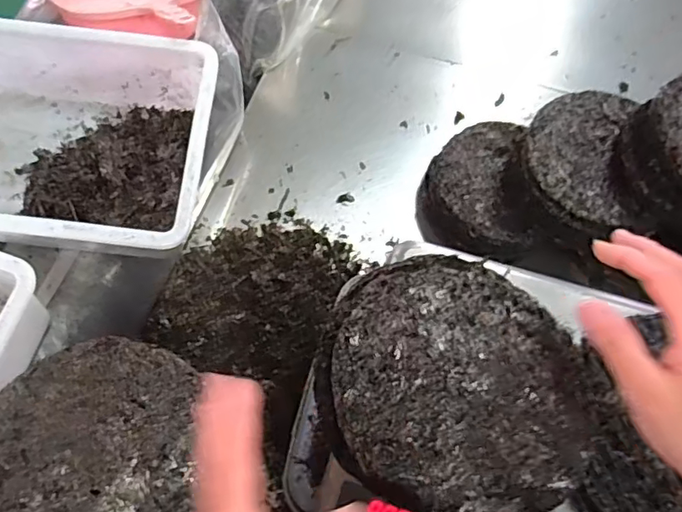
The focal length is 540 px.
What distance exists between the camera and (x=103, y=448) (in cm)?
36.8

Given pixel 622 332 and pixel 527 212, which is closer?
pixel 622 332

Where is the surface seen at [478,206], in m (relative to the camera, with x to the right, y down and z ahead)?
(0.199, -0.072, 0.827)

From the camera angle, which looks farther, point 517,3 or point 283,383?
point 517,3

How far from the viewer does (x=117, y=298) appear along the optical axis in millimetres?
670

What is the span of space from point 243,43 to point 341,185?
322 mm

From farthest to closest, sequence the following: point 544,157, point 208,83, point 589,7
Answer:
point 589,7 → point 544,157 → point 208,83

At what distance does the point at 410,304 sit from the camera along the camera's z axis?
0.46 m

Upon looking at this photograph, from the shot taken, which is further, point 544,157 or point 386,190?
point 386,190

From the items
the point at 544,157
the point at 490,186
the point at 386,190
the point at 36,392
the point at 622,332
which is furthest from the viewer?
the point at 386,190

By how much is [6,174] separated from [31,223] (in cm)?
18.3

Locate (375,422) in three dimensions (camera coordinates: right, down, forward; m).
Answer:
(0.025, 0.124, 0.404)

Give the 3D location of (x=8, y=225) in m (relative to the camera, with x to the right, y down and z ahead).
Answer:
(-0.349, -0.032, 0.528)

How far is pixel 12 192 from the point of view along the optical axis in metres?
0.65

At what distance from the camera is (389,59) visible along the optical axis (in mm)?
1034

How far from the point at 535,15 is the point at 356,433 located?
97.7 cm

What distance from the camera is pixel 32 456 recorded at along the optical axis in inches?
14.25

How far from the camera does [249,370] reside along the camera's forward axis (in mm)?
754

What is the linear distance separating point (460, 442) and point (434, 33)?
87.4 cm

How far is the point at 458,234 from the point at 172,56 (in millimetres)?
476

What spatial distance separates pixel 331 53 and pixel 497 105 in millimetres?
317

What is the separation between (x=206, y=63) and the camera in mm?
652

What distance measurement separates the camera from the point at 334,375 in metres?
0.41
